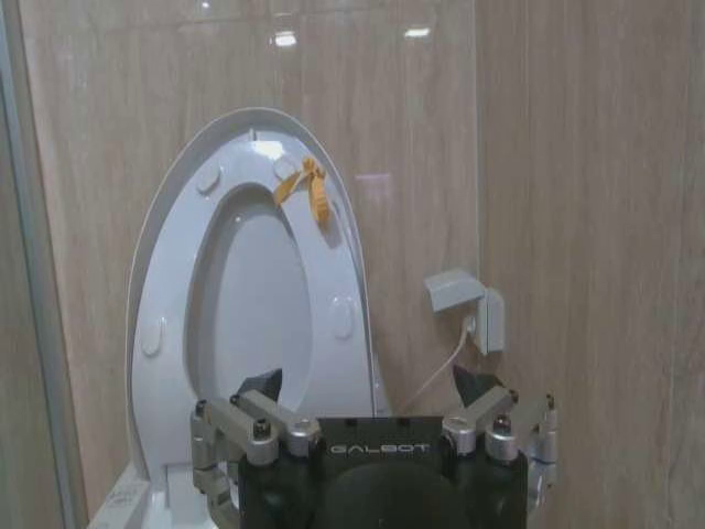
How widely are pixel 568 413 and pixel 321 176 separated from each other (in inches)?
18.26

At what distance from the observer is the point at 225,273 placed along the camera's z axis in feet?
2.043

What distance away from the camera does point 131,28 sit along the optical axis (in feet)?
2.771

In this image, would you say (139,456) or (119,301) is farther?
(119,301)

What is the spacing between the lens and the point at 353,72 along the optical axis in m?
0.864

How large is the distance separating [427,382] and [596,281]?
501 millimetres

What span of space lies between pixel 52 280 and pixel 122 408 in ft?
0.987

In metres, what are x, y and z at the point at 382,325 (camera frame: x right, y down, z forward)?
(0.067, 0.106, 0.926)

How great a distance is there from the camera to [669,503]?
366mm

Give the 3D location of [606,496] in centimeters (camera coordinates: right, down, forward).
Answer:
(32.0, 21.7, 45.7)

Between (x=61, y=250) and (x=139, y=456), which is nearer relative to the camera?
(x=139, y=456)

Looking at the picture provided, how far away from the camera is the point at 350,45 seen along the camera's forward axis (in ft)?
2.808

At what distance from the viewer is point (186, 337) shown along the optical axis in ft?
1.877

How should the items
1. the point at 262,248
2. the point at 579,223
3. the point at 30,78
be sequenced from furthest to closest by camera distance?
the point at 30,78 > the point at 262,248 > the point at 579,223

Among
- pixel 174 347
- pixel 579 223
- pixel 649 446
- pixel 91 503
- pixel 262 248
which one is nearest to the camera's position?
pixel 649 446

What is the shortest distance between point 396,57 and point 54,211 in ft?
2.938

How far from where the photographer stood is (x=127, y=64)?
855 millimetres

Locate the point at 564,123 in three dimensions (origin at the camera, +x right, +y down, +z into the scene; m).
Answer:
(0.303, -0.160, 0.522)

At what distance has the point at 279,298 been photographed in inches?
24.46

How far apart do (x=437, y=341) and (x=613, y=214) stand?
540mm

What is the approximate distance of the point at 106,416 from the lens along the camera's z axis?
93.1 cm

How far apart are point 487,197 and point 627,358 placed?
0.461m

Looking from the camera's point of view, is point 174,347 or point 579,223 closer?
point 579,223
